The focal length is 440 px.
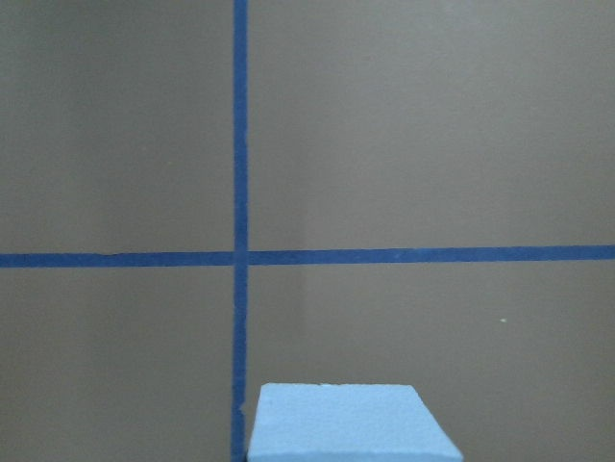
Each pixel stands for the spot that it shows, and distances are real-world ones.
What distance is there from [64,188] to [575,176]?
33.9 cm

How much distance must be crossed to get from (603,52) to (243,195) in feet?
0.84

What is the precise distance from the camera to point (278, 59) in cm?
29.8

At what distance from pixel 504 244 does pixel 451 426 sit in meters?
0.12

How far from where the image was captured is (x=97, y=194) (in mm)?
299

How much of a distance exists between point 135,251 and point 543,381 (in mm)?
281

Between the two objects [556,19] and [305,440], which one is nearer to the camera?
[305,440]

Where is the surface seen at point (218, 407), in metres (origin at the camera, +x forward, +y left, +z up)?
(0.292, 0.059, -0.117)

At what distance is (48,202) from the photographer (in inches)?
11.83

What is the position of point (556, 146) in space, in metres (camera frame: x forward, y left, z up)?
(0.290, -0.163, 0.054)

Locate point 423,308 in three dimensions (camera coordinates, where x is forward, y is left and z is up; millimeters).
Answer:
(290, -76, -52)

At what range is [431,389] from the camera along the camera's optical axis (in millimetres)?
288

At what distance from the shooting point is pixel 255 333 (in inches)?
11.52

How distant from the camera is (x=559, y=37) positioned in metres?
0.29

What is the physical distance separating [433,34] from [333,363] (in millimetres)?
227

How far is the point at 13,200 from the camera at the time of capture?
301mm

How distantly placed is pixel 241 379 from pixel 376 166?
0.17 metres

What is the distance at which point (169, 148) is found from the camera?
299 mm

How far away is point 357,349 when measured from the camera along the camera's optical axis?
0.29 m

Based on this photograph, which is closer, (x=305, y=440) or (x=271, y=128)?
(x=305, y=440)

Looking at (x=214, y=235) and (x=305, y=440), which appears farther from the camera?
(x=214, y=235)
